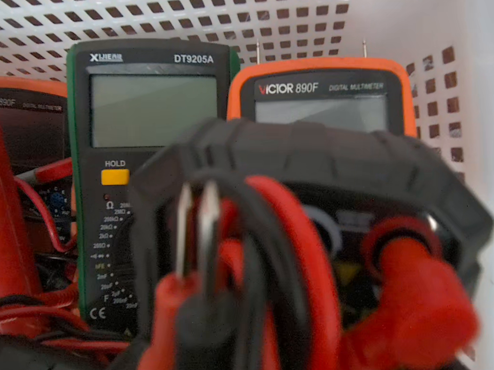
Query: What's the approach distance from the fingertips to the orange meter @ 324,88? (in mm)
Result: 71
Query: Which side of the fingers is the orange meter @ 324,88 on, and how far over? (in mm) Count right as positive.
Result: 16
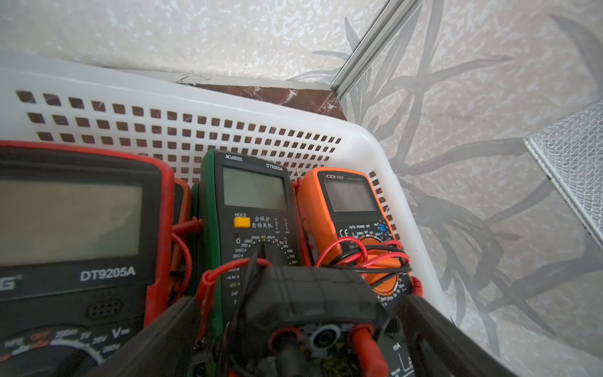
Query: What's the approach distance from the fingertips to the basket @ 365,144? (in mm)
Result: 187
Query: Which side of the fingers is the basket @ 365,144 on, and how far over? (in mm) Use signs: + is right.
Result: 79
